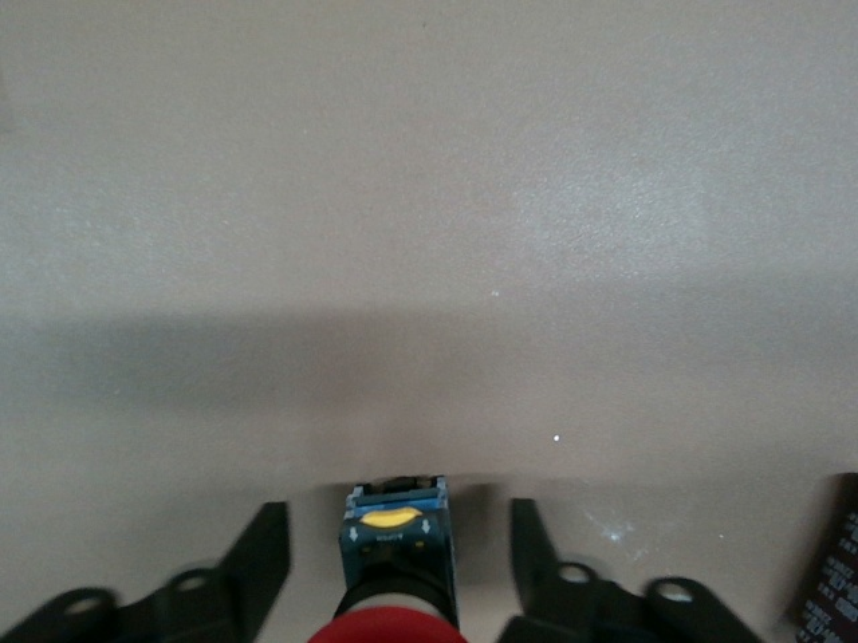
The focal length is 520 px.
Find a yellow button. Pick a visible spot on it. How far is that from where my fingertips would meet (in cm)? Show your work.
Where the fingertips would meet: at (400, 523), depth ≈ 16.4 cm
Yellow button: at (389, 519), depth ≈ 13.7 cm
Forward = object depth − fingertip depth = 13.7 − 16.4 = -2.7 cm
Right of the fingertips ≈ -0.1 cm
Down from the fingertips ≈ -1.1 cm
Distance = √(forward² + right² + down²) = √((-2.7)² + (-0.1)² + (-1.1)²) = 2.9 cm
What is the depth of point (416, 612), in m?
0.10
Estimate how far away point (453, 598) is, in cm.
14.5
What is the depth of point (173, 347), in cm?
16.4
